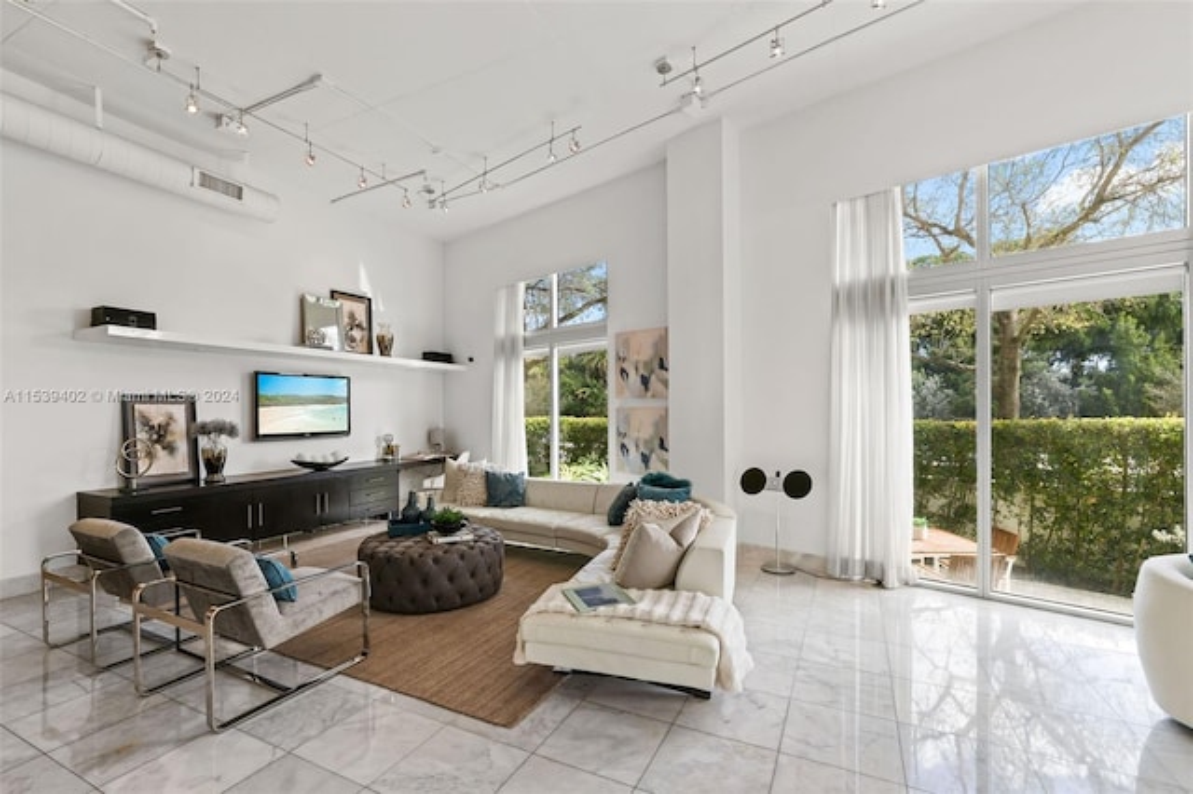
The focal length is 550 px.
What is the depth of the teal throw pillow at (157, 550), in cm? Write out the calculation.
Opposite edges: (150, 533), (168, 569)
Actual span ≈ 26.3 cm
Span in pixels = √((168 − 150)² + (569 − 533)²) = 40 px
Depth = focal length × actual span ÷ span in pixels = 550 × 26.3 ÷ 40 = 361.6 cm
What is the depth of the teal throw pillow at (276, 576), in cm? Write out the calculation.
Opposite edges: (268, 556), (288, 602)
Actual span ≈ 28.4 cm
Span in pixels = √((288 − 268)² + (602 − 556)²) = 50 px
Depth = focal length × actual span ÷ span in pixels = 550 × 28.4 ÷ 50 = 312.4 cm
